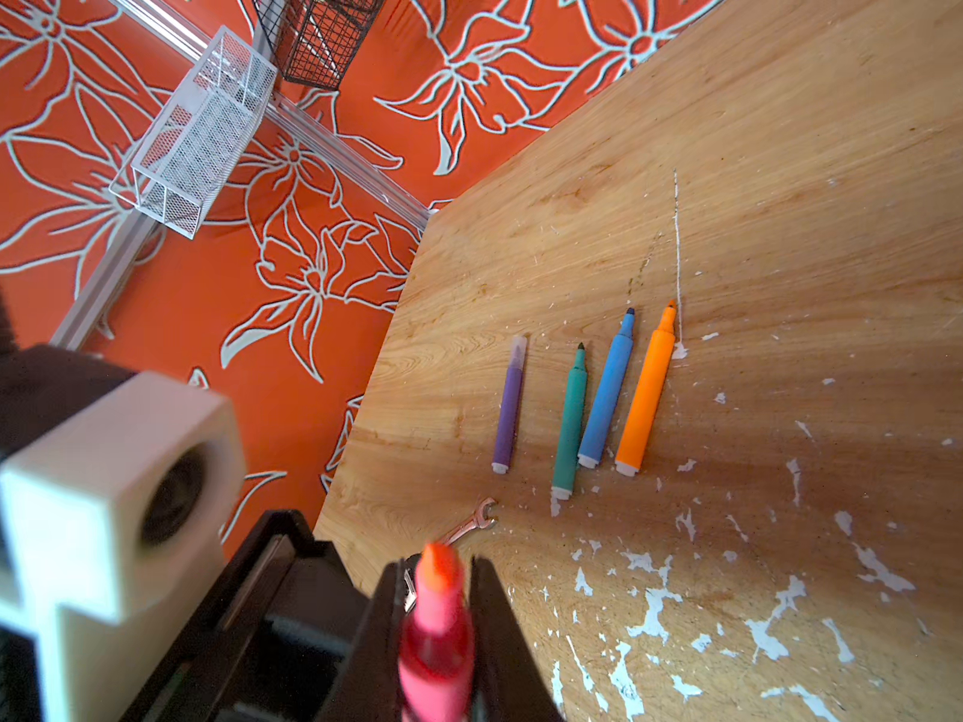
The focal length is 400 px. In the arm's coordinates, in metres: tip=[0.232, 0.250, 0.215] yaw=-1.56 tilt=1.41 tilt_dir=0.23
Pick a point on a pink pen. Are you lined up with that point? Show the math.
Pink pen: pixel (437, 630)
Going straight down, the gripper lands at: (434, 580)
Gap right in the picture ≈ 0.019 m
Gap up in the picture ≈ -0.015 m
Picture right, in the arm's axes = (cos(yaw), sin(yaw)) = (cos(-1.56), sin(-1.56)) = (0.011, -1.000)
Picture up, in the arm's axes = (-sin(yaw), cos(yaw)) = (1.000, 0.011)
Move = gap right * picture right + gap up * picture up = 0.019 * (0.011, -1.000) + (-0.015) * (1.000, 0.011) = (-0.015, -0.019) m
Goal = tip + move = (0.232, 0.250) + (-0.015, -0.019) = (0.217, 0.231) m
Distance to move = sqrt((-0.015)^2 + (-0.019)^2) = 0.024 m
Lined up (within 0.02 m)? 0.024 >= 0.02, so no
